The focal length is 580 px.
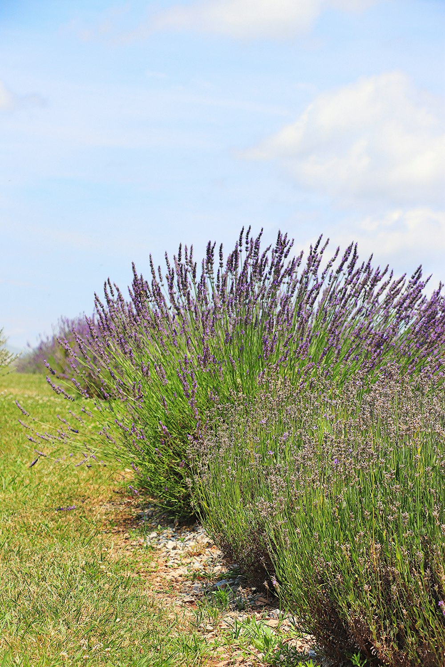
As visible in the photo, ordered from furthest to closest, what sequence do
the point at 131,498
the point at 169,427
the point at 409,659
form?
the point at 131,498 → the point at 169,427 → the point at 409,659

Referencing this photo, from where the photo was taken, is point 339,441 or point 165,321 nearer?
point 339,441

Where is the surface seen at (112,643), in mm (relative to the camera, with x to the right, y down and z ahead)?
(-581, 1643, 3078)

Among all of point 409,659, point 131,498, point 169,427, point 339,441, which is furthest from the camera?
point 131,498

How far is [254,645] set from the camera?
322 cm

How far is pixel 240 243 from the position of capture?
209 inches

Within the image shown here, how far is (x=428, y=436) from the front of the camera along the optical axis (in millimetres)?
3092

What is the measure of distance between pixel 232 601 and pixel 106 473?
3.34m

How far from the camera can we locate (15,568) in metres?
4.07

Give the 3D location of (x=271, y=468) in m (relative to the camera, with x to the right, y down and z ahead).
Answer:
(0.30, 0.81, 3.49)

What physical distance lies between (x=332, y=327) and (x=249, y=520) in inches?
91.4

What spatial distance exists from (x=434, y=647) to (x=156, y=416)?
3.06 meters

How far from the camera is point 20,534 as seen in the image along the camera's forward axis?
4898 mm

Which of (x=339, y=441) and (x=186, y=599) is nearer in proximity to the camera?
(x=339, y=441)

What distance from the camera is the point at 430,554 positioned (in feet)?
8.16

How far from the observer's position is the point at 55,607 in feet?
11.0

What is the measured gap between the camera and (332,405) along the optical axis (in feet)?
13.4

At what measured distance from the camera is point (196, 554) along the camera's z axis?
15.4ft

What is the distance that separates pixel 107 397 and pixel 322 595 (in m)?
3.33

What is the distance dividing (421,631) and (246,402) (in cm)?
250

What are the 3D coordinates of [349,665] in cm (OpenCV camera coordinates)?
(63, 163, 285)

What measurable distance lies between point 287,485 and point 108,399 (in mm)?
2653

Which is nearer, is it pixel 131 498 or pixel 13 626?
pixel 13 626
